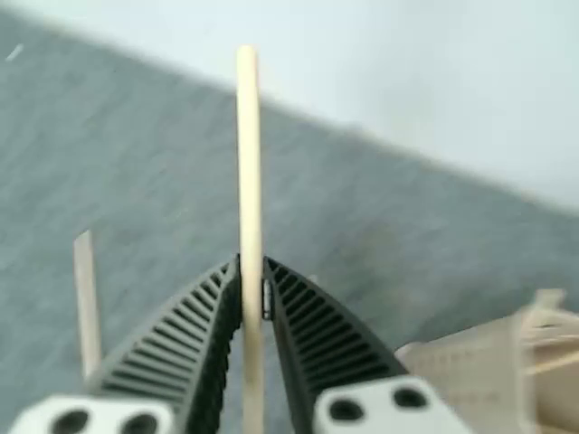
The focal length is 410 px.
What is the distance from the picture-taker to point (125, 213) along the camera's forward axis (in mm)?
390

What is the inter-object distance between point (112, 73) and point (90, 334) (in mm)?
270

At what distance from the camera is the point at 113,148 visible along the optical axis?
41.5cm

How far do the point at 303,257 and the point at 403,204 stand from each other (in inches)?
4.57

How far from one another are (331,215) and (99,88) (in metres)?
0.278

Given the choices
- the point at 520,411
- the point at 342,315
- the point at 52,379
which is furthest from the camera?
the point at 52,379

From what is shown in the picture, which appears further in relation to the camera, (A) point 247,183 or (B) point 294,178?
(B) point 294,178

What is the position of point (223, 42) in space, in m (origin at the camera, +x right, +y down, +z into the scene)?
(-0.061, -0.179, 0.430)

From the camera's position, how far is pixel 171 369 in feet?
0.283

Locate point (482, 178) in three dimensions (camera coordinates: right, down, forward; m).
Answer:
(0.210, -0.038, 0.436)

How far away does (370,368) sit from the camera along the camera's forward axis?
3.45 inches

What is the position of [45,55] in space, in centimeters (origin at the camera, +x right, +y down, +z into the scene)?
(-25.2, -16.9, 43.9)

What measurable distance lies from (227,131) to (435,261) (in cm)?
24.9

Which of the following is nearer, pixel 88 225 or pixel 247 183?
pixel 247 183

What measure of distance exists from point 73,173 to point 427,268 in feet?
1.160

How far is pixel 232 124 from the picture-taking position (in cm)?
44.1

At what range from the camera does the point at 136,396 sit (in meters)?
0.079

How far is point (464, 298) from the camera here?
0.397 meters

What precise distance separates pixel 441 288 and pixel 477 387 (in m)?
0.163

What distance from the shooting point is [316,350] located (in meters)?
0.094

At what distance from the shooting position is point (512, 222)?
0.428 meters

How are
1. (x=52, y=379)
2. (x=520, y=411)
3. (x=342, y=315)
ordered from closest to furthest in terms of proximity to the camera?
(x=342, y=315) → (x=520, y=411) → (x=52, y=379)
